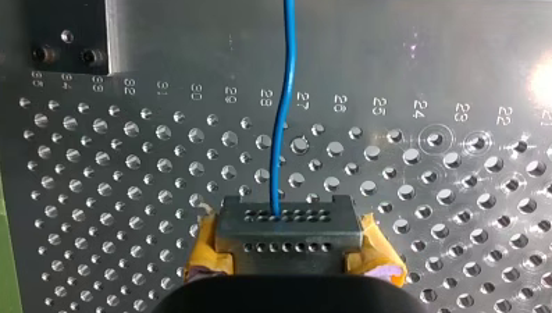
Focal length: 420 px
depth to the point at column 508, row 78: 20 centimeters
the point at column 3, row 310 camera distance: 31 centimeters
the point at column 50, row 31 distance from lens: 24 centimeters
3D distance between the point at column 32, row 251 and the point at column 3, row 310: 6 centimeters
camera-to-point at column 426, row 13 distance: 20 centimeters
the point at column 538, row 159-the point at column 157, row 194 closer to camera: the point at column 538, row 159
